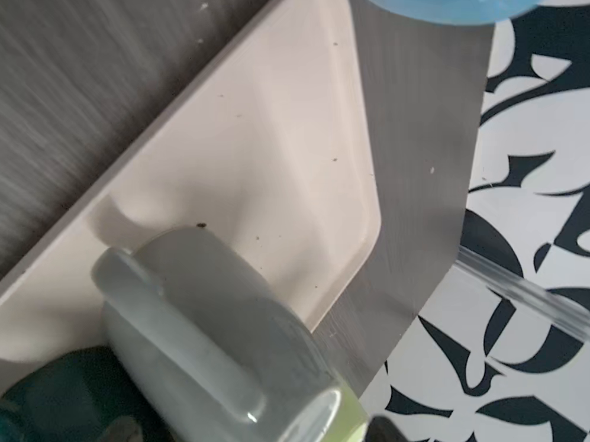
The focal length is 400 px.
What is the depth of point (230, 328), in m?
0.169
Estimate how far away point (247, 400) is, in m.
0.148
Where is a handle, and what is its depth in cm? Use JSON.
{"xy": [125, 281], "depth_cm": 15.4}
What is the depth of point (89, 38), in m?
0.136
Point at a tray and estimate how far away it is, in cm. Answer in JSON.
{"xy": [251, 160], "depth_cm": 22.0}
